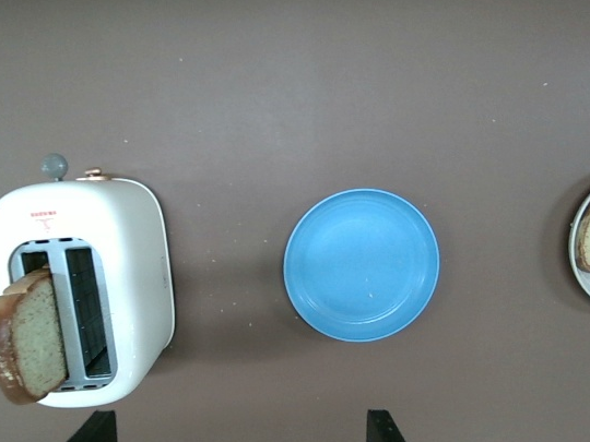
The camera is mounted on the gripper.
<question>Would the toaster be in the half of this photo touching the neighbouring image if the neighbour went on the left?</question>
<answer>yes</answer>
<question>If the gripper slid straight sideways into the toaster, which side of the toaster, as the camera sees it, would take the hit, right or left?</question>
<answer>right</answer>
